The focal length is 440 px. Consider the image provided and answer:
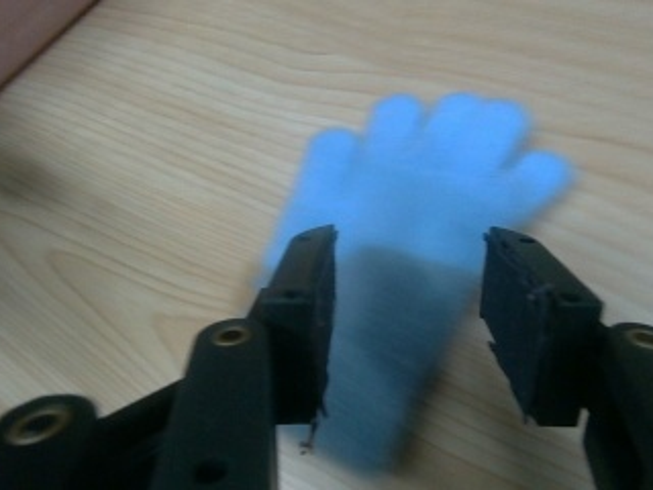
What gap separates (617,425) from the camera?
2.37 inches

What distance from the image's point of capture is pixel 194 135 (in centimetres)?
19.0

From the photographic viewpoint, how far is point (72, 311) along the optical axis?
165 mm

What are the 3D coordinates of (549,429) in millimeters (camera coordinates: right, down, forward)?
(60, 49, 113)

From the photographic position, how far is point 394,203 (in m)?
0.143

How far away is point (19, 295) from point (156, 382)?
72 mm

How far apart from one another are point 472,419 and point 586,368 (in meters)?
0.055

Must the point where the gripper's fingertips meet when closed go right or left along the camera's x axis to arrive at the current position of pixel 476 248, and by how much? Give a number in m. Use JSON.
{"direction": "right", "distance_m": 0.026}

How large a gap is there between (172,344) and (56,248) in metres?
0.068

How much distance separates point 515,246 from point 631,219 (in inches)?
2.80

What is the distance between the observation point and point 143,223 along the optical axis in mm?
175

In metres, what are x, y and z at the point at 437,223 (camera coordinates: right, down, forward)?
(0.035, -0.007, 0.137)

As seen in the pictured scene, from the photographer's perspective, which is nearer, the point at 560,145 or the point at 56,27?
the point at 560,145

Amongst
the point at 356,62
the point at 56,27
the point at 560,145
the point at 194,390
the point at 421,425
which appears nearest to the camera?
the point at 194,390

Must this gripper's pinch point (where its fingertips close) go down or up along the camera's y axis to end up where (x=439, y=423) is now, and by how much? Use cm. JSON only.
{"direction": "down", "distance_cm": 4.1}

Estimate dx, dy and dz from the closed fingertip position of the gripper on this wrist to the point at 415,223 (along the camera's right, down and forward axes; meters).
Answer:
(0.009, -0.015, 0.028)

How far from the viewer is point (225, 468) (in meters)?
0.049

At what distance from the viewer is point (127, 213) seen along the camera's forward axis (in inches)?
7.06

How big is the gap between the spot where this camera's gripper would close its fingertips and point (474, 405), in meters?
0.044

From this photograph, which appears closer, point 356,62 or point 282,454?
point 282,454

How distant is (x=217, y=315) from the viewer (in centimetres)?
15.1

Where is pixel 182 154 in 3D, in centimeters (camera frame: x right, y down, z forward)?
(-5.8, -3.7, 18.7)

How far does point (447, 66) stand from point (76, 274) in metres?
0.164

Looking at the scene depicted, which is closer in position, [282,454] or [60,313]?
[282,454]

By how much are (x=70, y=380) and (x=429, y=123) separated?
0.493 ft

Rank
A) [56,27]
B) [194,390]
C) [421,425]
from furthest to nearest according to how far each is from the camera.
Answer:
[56,27]
[421,425]
[194,390]

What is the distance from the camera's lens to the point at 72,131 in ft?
0.682
